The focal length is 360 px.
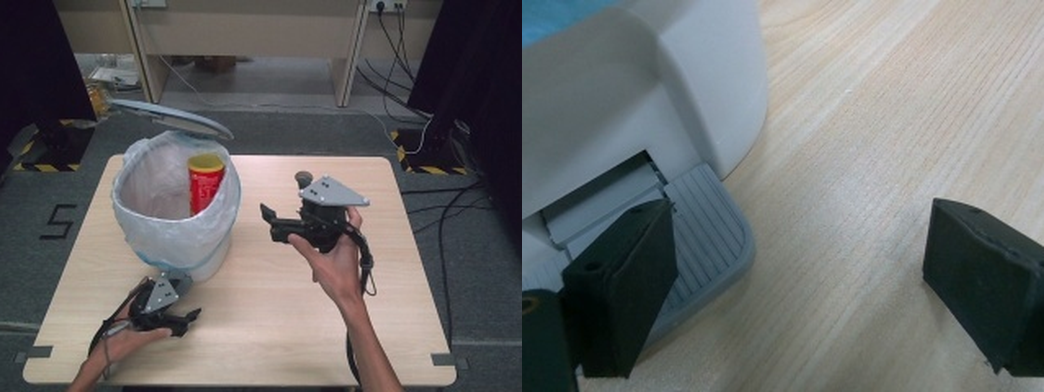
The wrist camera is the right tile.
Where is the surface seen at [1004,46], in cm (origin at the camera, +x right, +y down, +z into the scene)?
(9.8, -6.6, 15.8)

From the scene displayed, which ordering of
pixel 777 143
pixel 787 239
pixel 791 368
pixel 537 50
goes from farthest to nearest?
pixel 777 143, pixel 787 239, pixel 791 368, pixel 537 50

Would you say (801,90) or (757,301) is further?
(801,90)

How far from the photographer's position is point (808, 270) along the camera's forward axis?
0.113m

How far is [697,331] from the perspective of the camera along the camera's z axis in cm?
10.7

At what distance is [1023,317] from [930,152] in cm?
8.1

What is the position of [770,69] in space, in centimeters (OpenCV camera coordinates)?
(-0.6, -6.0, 16.7)

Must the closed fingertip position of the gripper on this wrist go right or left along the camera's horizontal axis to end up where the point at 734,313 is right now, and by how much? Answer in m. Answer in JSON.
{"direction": "left", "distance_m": 0.021}

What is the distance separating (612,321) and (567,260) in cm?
4.8

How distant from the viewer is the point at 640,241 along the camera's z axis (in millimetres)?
74

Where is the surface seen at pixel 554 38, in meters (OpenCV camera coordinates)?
(-0.037, -0.025, 0.056)

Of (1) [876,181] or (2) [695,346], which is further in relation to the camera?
(1) [876,181]

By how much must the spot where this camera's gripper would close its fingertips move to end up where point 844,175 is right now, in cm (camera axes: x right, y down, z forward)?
(1.6, -1.5, 1.7)

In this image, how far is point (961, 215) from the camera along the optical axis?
0.081 metres

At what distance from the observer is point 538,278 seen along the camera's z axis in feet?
0.335

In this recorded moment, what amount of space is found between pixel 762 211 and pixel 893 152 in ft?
0.176

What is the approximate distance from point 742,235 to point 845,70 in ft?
0.311

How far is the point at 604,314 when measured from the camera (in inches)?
2.45

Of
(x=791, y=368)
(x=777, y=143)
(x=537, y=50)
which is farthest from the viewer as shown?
(x=777, y=143)

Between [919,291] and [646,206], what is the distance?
0.081 meters

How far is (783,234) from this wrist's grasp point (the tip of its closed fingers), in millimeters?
11

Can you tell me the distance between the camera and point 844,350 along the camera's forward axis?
10.0 cm

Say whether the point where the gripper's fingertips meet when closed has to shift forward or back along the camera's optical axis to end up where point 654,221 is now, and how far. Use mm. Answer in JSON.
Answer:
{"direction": "back", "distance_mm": 33}

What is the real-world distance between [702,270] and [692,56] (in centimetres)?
6.0

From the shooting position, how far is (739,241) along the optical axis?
110 mm

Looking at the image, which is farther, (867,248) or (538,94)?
(867,248)

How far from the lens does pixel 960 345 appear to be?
9.7cm
